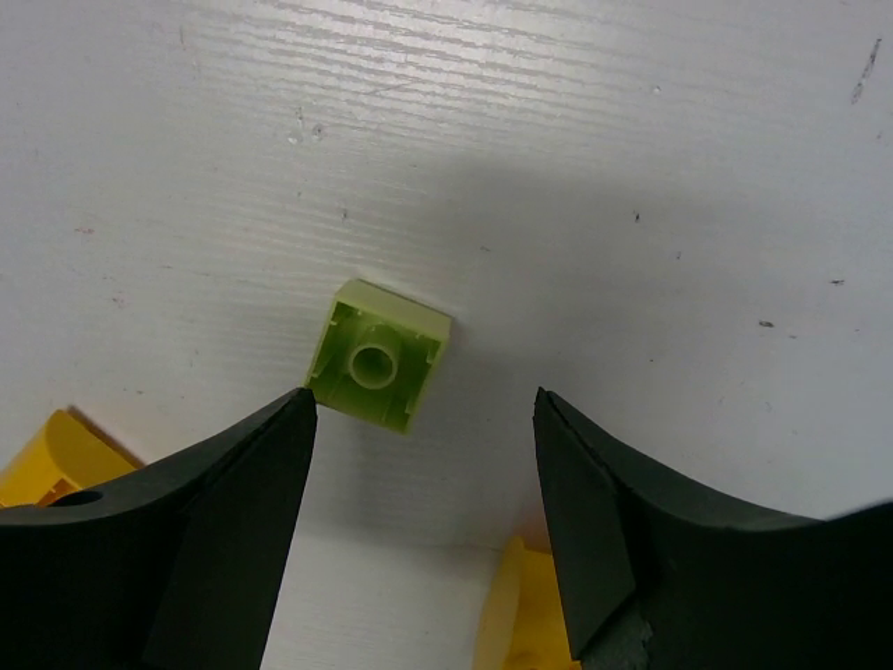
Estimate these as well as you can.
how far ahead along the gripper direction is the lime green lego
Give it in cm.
1.1

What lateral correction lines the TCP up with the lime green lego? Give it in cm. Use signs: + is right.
-1.2

